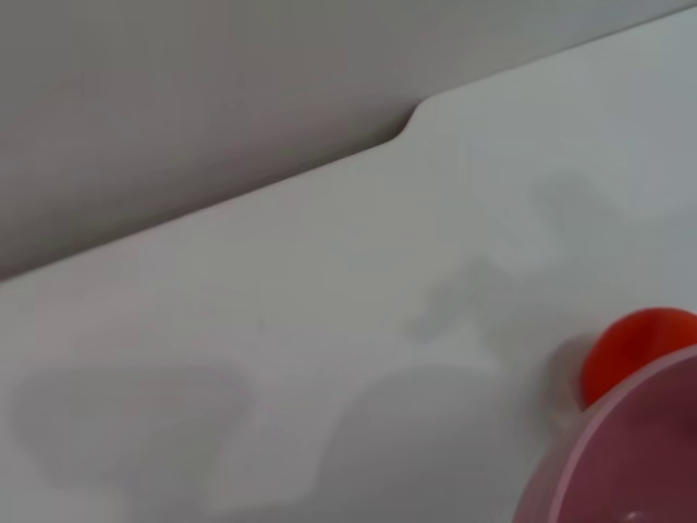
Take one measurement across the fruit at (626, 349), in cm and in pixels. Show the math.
Actual size ~ 6.3 cm
Endpoints: (581, 376), (690, 312)
Size in pixels = sqrt((690 - 581)**2 + (376 - 312)**2) = 126 px
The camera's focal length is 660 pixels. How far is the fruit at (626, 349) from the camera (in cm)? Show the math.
Distance from the camera = focal length * actual size / size in pixels = 660 * 6.3 / 126 = 33.0 cm
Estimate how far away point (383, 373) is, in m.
0.344
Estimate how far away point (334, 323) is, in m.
0.356
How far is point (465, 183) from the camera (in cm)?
43.4
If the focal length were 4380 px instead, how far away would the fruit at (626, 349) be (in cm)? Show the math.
Distance from the camera = focal length * actual size / size in pixels = 4380 * 6.3 / 126 = 219.0 cm
